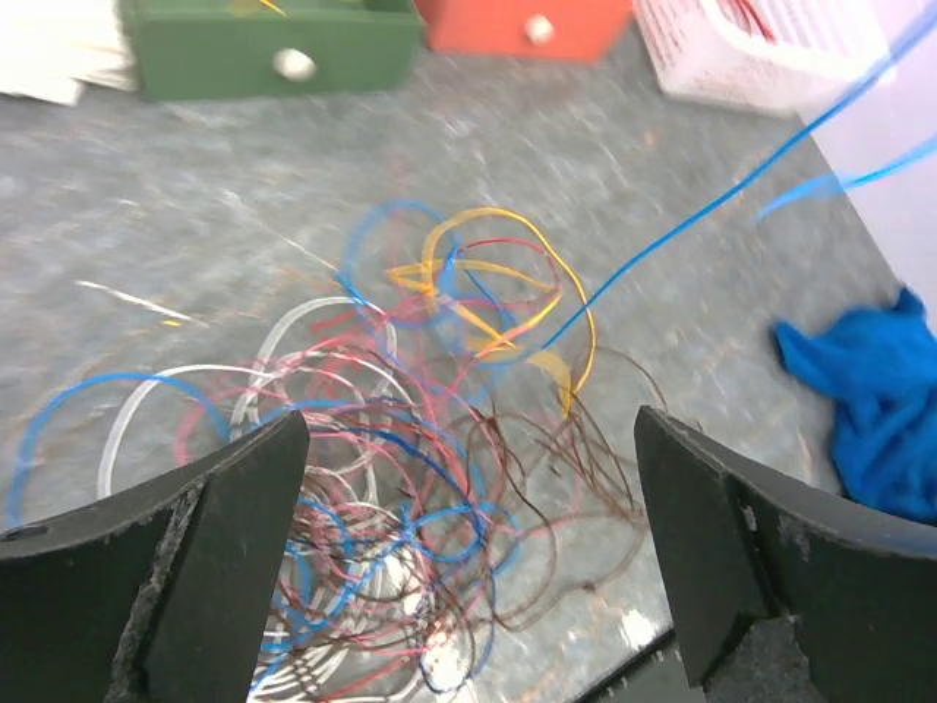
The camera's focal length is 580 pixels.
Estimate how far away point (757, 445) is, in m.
0.474
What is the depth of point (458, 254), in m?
0.420
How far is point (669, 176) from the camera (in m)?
0.547
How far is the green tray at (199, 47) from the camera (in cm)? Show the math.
True size ≈ 18.0 cm
Opposite edges: (135, 49), (415, 49)
Size in the image = 415 - 135 = 280 px
Distance from the camera = focal length * true size / size in the image = 580 * 18.0 / 280 = 37.3 cm
